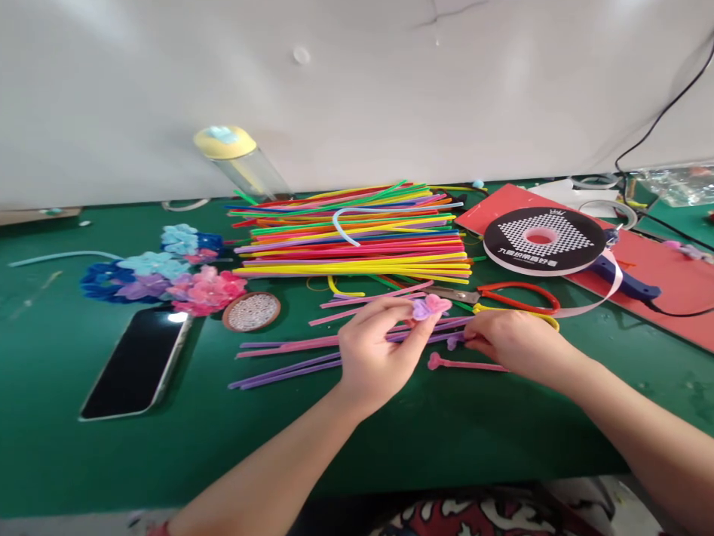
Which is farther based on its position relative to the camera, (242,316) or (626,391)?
(242,316)

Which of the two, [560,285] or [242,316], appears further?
[242,316]

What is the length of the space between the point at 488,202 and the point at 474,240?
0.329ft

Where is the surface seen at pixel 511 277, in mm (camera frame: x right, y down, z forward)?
(213, 18, 289)

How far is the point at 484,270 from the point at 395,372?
0.741ft

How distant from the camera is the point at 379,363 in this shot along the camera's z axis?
0.170 m

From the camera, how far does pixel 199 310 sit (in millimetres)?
358

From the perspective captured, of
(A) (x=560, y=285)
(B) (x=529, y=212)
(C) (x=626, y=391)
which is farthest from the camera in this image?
(B) (x=529, y=212)

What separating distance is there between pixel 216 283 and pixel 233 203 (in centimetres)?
29.8

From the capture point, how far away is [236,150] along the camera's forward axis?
35.7 centimetres

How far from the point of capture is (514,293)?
0.273 metres

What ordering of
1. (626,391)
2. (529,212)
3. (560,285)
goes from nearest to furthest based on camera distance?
(626,391)
(560,285)
(529,212)

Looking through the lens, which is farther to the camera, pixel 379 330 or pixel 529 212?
pixel 529 212

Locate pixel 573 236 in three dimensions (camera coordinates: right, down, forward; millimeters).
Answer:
(283, -55, 253)

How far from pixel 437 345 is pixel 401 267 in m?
0.136

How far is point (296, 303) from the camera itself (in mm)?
357

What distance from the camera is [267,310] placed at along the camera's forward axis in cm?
35.5

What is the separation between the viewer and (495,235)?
0.993 feet

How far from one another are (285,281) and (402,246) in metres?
0.186

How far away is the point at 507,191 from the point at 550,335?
0.333m

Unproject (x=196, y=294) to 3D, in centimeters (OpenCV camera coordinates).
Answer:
(-18.6, 4.2, 34.2)

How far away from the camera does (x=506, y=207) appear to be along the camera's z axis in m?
0.345

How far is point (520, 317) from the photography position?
185mm
